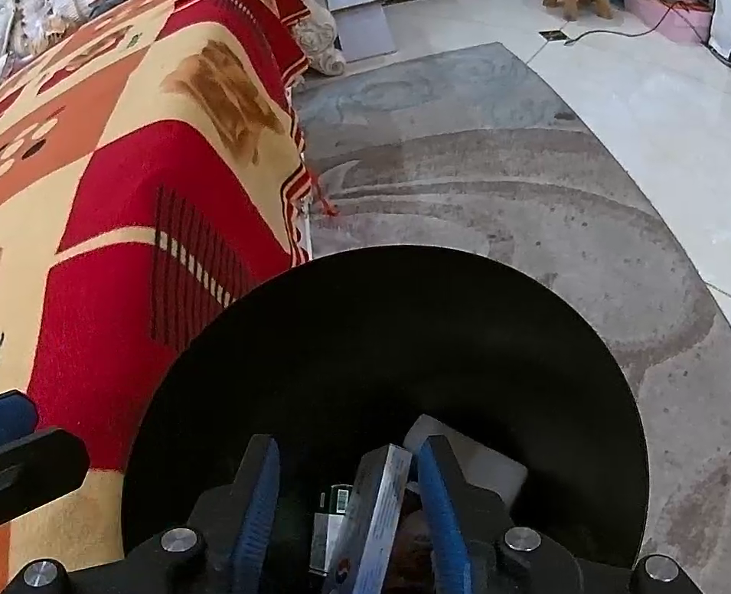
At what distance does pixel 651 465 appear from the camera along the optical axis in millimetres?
525

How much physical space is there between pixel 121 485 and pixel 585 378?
19.3 cm

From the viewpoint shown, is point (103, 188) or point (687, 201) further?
point (687, 201)

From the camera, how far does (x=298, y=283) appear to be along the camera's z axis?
0.214 meters

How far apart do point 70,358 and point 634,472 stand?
0.804ft

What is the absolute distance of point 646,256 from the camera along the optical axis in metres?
0.714

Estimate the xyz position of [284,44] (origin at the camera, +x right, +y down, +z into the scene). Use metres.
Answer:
(-0.128, -0.423, 0.698)

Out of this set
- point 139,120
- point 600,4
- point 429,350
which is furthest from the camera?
point 600,4

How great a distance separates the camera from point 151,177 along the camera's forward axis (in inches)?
10.86

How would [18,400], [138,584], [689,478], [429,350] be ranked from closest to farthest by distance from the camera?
1. [138,584]
2. [18,400]
3. [429,350]
4. [689,478]

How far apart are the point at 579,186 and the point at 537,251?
0.199 metres

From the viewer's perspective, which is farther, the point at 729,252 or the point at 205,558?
the point at 729,252

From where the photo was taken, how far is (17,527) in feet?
0.479

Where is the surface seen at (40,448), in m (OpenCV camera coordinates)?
(-0.084, 0.038, 0.097)

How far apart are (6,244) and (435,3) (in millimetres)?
1783

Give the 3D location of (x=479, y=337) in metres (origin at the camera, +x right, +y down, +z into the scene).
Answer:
(0.054, 0.019, 0.220)

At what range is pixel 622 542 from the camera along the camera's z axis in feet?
0.406

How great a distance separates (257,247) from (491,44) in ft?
4.028

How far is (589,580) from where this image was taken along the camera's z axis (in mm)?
66

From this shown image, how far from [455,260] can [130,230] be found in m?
0.180

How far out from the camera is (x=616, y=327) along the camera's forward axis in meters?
0.654

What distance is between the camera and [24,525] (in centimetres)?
14.6

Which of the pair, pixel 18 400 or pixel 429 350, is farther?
pixel 429 350
